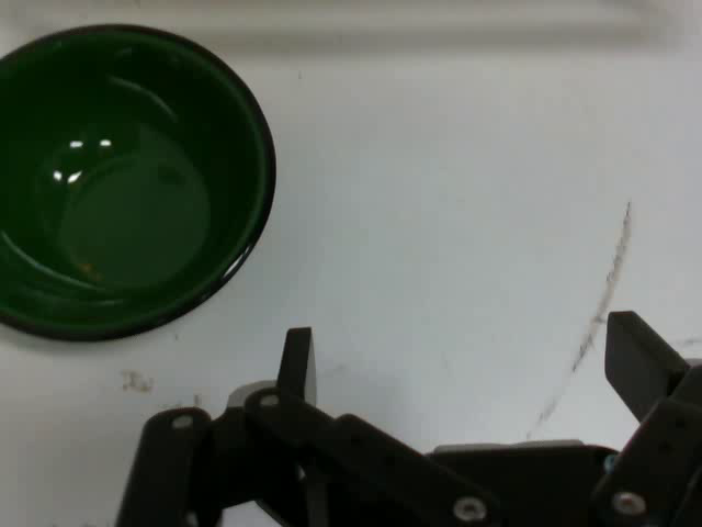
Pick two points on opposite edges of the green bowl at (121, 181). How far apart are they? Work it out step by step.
Physical size ≈ 14.1 cm
Edge pixels: (138, 26), (138, 333)
Size in the image = 333 − 26 = 307 px
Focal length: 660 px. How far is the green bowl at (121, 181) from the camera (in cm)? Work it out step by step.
Distance from the camera = focal length × physical size / size in the image = 660 × 14.1 / 307 = 30.3 cm
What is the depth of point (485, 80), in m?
0.377
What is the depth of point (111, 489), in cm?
30.1
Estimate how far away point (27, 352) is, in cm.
31.8
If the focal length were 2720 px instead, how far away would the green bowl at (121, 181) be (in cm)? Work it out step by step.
Distance from the camera = focal length × physical size / size in the image = 2720 × 14.1 / 307 = 124.9 cm
